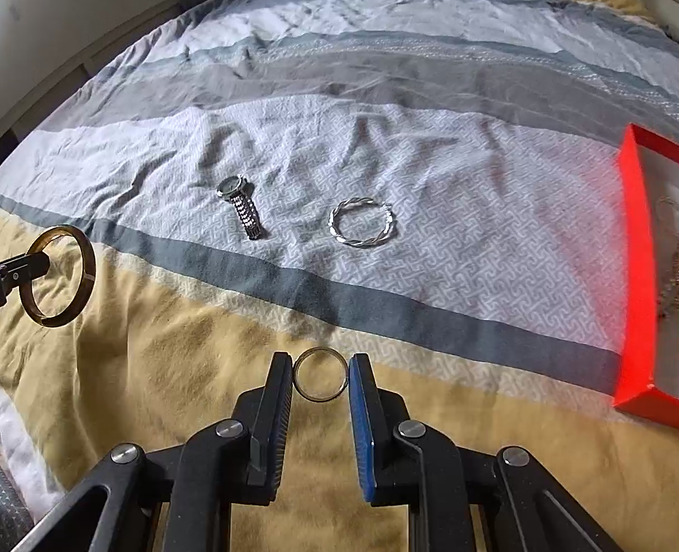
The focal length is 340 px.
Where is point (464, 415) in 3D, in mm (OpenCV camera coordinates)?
(58, 64, 142)

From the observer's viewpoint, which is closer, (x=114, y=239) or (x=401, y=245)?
(x=401, y=245)

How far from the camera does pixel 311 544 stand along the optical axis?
11.6cm

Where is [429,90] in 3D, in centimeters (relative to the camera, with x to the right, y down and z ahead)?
(8.9, -17.7, 28.9)

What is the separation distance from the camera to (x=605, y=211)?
0.182m

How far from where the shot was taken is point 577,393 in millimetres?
133

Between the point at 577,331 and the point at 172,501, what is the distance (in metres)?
0.188

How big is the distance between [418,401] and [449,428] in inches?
0.80

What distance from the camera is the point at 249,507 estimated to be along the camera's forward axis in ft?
0.421

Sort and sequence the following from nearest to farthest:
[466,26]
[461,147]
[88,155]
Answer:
[461,147]
[88,155]
[466,26]

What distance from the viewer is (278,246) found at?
211mm

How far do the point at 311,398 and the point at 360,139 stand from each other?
195mm

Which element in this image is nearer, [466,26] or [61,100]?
[466,26]

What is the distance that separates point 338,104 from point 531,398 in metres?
0.272

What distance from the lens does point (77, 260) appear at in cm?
25.0

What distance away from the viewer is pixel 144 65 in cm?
59.4

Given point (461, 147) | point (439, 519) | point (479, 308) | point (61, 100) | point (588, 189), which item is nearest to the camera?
point (439, 519)

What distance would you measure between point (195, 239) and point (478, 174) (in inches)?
8.00

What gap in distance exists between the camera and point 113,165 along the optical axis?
327 mm

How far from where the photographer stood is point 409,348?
0.540 ft

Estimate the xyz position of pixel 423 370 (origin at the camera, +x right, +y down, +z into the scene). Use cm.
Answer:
(4.1, 4.5, 15.7)

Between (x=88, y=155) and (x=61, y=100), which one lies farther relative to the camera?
(x=61, y=100)

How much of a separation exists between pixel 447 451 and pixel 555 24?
0.733 m
